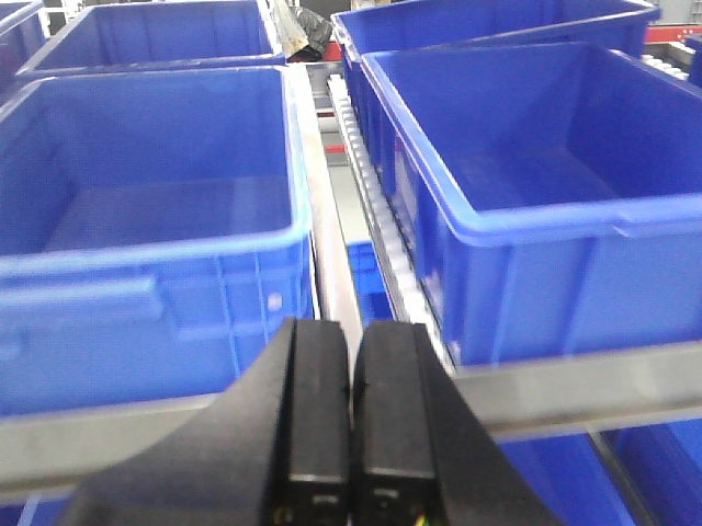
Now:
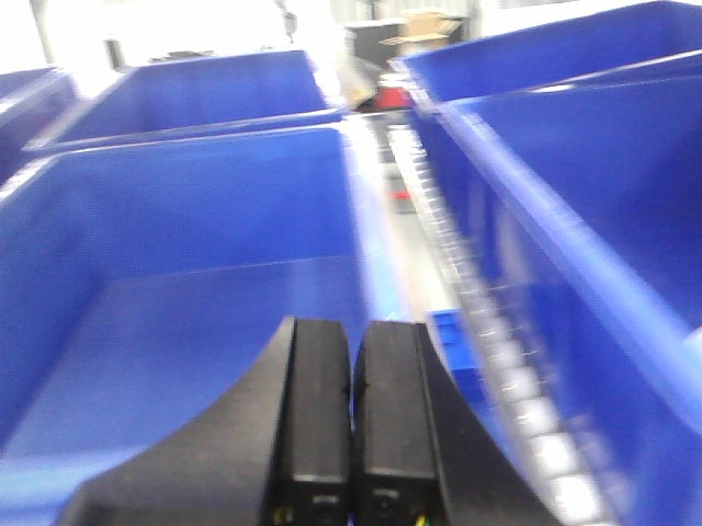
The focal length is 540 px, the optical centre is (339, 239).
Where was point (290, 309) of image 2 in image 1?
[234, 217]
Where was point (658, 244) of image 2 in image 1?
[519, 174]
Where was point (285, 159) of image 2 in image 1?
[232, 93]
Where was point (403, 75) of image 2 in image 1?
[340, 29]
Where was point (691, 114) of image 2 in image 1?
[552, 73]
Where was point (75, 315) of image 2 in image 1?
[57, 212]
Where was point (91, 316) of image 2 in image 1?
[70, 215]
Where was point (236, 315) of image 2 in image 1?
[191, 216]
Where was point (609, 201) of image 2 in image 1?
[490, 141]
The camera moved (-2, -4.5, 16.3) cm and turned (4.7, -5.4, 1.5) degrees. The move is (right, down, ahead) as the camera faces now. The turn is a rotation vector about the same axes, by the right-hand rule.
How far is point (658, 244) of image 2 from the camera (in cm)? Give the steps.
In image 1: (519, 174)
Lens distortion: small
With the camera's turn undone = (519, 174) rotated by (-4.7, 5.4, -1.5) degrees = (575, 212)
Disparity in x = 575 - 658 = -83 px
Pixels from centre = 575 - 339 = 236 px
Depth = (focal length * move right - pixels from centre * move ahead) / disparity = (540 * (-2) - 236 * 16.3) / (-83) = (-1080 - 3846.8) / (-83) = -4926.8 / (-83) = 59.4 cm
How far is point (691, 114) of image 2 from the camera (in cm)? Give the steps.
In image 1: (552, 73)
Lens distortion: small
With the camera's turn undone = (552, 73) rotated by (-4.7, 5.4, -1.5) degrees = (604, 108)
Disparity in x = 604 - 691 = -87 px
Pixels from centre = 604 - 339 = 265 px
Depth = (focal length * move right - pixels from centre * move ahead) / disparity = (540 * (-2) - 265 * 16.3) / (-87) = (-1080 - 4319.5) / (-87) = -5399.5 / (-87) = 62.1 cm
